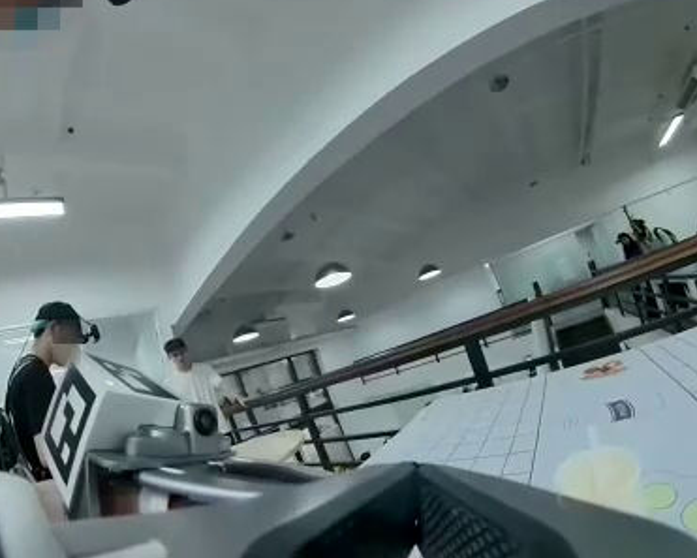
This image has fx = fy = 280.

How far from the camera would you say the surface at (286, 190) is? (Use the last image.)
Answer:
179 cm.
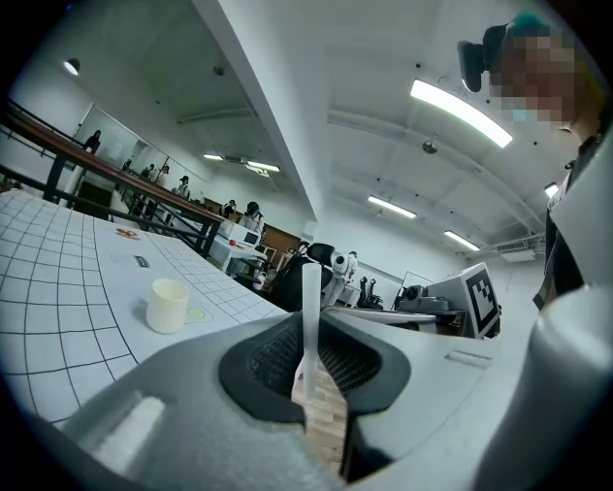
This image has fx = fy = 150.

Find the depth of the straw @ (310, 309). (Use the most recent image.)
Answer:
9 cm.
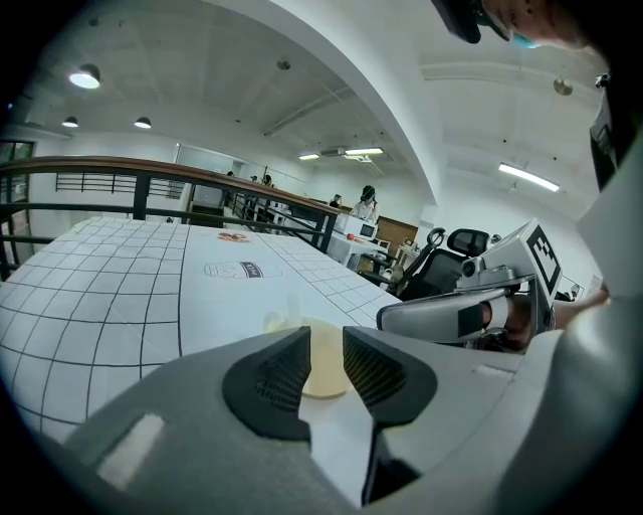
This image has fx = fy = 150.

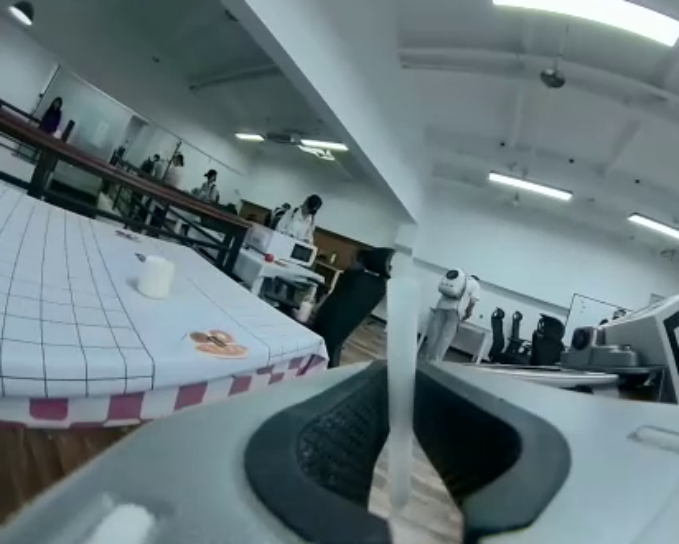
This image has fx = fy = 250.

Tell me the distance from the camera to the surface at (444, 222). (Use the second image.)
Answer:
314 cm.
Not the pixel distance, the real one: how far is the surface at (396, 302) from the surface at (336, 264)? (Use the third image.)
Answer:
28 cm.
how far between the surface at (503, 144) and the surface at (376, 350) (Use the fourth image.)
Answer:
347 cm.
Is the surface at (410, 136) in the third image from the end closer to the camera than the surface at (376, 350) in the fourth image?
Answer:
Yes.
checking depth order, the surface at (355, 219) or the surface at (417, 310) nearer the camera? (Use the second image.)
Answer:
The surface at (417, 310).
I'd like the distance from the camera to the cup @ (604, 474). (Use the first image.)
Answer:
15 cm.
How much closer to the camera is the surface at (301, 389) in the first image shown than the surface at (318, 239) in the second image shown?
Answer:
271 cm.
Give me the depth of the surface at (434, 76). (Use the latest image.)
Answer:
227 cm.
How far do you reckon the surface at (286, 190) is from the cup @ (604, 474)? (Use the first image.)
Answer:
189 cm.
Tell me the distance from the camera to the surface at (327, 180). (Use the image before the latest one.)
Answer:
546 cm.
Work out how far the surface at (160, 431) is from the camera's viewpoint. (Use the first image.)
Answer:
14 cm.
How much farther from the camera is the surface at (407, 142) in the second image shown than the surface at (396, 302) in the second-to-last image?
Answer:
138 cm.
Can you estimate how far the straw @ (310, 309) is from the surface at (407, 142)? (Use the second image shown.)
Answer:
297 cm.
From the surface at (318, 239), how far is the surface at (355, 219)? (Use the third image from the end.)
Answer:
128 cm.
